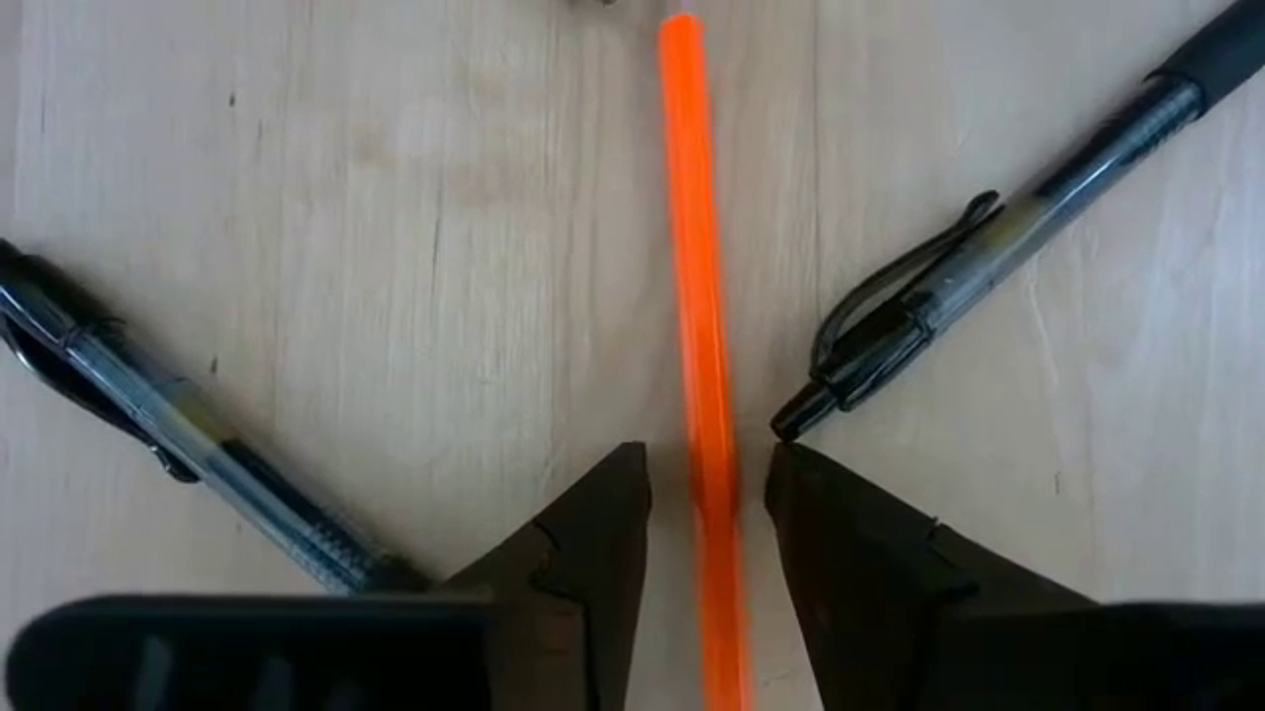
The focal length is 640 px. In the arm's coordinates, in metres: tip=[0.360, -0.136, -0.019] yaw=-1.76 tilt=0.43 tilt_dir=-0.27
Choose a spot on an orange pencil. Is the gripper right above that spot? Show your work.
Orange pencil: pixel (708, 421)
Going straight down, the gripper lands at: (697, 474)
Offset right in the picture ≈ 0.000 m
Offset up in the picture ≈ 0.009 m
Picture right, in the arm's axes = (cos(yaw), sin(yaw)) = (cos(-1.76), sin(-1.76)) = (-0.188, -0.982)
Picture up, in the arm's axes = (-sin(yaw), cos(yaw)) = (0.982, -0.188)
Move = offset right × picture right + offset up × picture up = 0.000 × (-0.188, -0.982) + 0.009 × (0.982, -0.188) = (0.009, -0.002) m
Goal = tip + move = (0.360, -0.136) + (0.009, -0.002) = (0.369, -0.138) m
Distance to move = √(0.009² + (-0.002)²) = 0.009 m
Lined up (within 0.02 m)? 0.009 < 0.02, so yes
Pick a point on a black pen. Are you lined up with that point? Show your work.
Black pen: pixel (64, 334)
Going straight down, the gripper lands at: (697, 474)
Offset right in the picture ≈ -0.095 m
Offset up in the picture ≈ 0.023 m
Picture right, in the arm's axes = (cos(yaw), sin(yaw)) = (cos(-1.76), sin(-1.76)) = (-0.188, -0.982)
Picture up, in the arm's axes = (-sin(yaw), cos(yaw)) = (0.982, -0.188)
Move = offset right × picture right + offset up × picture up = -0.095 × (-0.188, -0.982) + 0.023 × (0.982, -0.188) = (0.040, 0.089) m
Goal = tip + move = (0.360, -0.136) + (0.040, 0.089) = (0.400, -0.047) m
Distance to move = √(0.040² + 0.089²) = 0.098 m
Lined up (within 0.02 m)? 0.098 ≥ 0.02, so no
